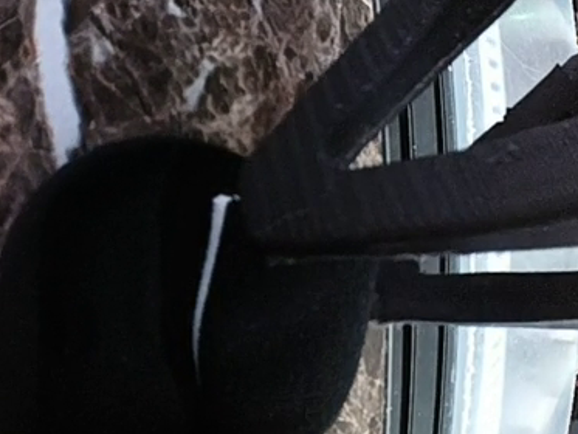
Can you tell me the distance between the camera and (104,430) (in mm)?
76

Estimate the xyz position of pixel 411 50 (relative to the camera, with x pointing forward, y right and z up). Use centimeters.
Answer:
(6.7, 1.6, 2.2)

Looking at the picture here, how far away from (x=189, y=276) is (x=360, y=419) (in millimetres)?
82

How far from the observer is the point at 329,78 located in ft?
0.239

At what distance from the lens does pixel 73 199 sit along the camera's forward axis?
7.3 cm

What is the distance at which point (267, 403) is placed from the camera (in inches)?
3.30

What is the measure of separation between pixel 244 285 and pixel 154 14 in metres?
0.048

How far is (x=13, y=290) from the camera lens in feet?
0.215

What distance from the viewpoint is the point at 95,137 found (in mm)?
77

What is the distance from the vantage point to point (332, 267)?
88 mm

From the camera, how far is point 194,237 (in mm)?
91

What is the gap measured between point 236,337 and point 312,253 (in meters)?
0.022

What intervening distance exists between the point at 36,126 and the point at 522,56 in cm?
27.9

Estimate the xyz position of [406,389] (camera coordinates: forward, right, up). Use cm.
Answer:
(16.9, 3.9, -5.8)

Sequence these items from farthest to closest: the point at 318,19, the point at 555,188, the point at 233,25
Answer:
the point at 318,19 → the point at 233,25 → the point at 555,188

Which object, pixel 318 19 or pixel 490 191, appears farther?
pixel 318 19

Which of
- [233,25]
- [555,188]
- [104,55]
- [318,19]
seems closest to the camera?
[555,188]

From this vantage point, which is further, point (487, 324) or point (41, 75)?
point (487, 324)

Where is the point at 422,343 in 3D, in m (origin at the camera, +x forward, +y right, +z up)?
(0.175, 0.046, -0.043)

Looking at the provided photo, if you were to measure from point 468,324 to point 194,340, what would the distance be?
53 millimetres

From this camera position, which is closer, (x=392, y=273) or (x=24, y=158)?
(x=24, y=158)

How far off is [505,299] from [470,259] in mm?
109

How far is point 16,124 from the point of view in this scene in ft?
0.217
